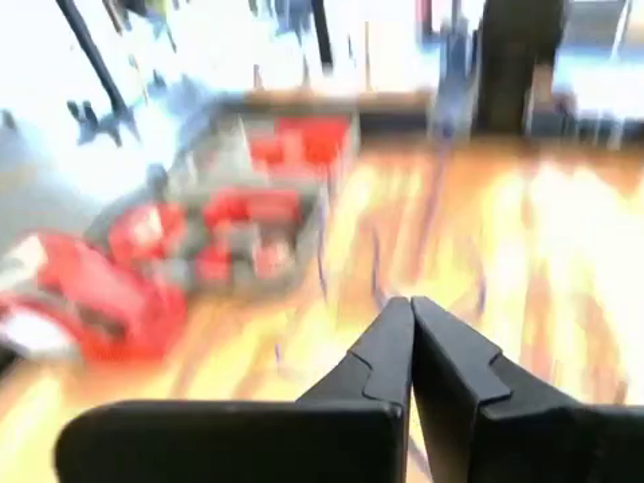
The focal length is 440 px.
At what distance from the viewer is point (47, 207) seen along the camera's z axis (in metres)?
2.197

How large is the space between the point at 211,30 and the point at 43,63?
1.590 m

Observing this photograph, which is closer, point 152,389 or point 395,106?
point 152,389

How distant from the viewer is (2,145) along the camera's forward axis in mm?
2843

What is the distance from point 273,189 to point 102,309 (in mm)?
200

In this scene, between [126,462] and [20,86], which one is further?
[20,86]

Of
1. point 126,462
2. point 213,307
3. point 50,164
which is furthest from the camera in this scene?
point 50,164

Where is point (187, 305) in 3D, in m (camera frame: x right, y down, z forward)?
(-0.112, 0.054, 0.376)

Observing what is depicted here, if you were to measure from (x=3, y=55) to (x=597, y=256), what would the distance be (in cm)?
473.2

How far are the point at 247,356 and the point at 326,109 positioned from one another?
1.214 feet

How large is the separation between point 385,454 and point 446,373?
3.8cm

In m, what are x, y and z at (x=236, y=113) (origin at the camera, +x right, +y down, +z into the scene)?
(-0.116, -0.176, 0.612)

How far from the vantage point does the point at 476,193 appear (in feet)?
1.414

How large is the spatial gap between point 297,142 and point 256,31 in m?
3.027

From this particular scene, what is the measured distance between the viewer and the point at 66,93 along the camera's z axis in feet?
10.817

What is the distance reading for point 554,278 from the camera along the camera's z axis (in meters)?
0.335

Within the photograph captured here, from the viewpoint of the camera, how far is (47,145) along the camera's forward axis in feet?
9.030

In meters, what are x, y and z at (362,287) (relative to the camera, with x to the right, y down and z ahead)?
(0.035, 0.039, 0.366)

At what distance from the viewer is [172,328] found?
0.349 meters

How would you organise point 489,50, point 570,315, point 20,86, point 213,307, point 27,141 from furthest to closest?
point 20,86 > point 27,141 > point 489,50 > point 213,307 > point 570,315

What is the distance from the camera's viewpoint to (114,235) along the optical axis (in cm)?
43.4

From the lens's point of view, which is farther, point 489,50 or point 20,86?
point 20,86

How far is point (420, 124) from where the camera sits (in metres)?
0.524
